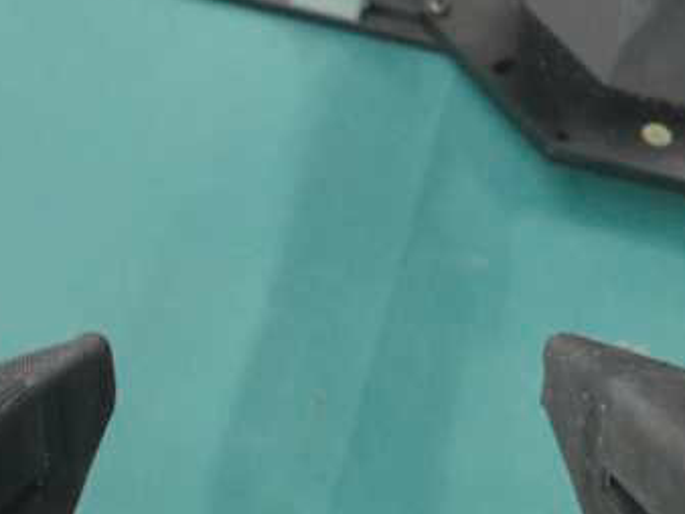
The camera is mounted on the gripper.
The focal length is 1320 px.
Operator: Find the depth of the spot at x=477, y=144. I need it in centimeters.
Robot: Somewhere near 48.5 centimeters.
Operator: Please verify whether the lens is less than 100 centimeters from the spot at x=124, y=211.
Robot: yep
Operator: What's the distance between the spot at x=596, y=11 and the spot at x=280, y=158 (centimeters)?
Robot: Looks like 12.5 centimeters.
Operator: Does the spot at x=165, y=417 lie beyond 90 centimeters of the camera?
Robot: nope
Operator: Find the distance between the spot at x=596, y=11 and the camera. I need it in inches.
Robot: Roughly 18.6 inches.
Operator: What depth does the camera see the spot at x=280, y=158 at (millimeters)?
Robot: 468 millimeters.
